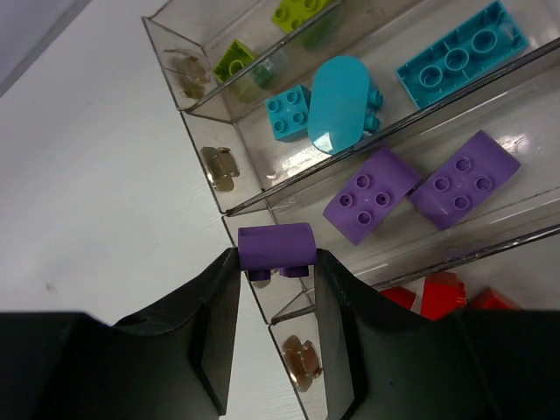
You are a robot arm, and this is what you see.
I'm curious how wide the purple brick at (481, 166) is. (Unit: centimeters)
3.2 cm wide.

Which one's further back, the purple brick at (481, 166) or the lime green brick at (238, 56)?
the lime green brick

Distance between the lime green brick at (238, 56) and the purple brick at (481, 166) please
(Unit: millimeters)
I get 191 mm.

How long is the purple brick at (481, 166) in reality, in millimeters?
I'd say 59 mm.

